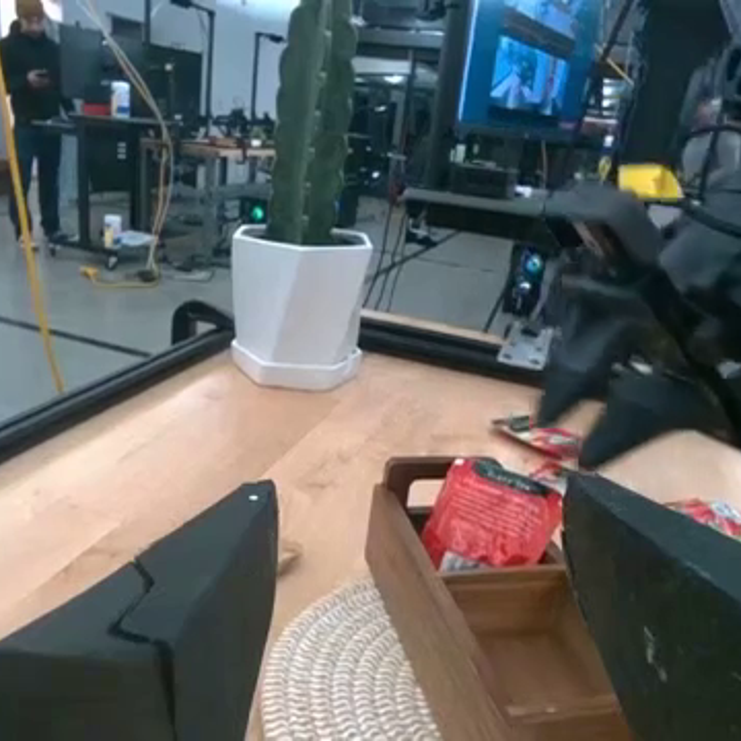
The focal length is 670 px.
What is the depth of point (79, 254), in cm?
461.3
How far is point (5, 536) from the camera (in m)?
0.380
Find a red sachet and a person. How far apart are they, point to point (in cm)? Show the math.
Red sachet: pixel (492, 517), depth ≈ 33.7 cm
Person: pixel (36, 93), depth ≈ 372.4 cm
Gap in the image plane ≈ 249.7 cm
Depth gap = 372.4 - 33.7 = 338.7 cm
Straight-line distance = √(gap in the image plane² + depth gap²) = √(249.7² + 338.7²) = 420.8 cm
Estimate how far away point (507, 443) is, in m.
0.576
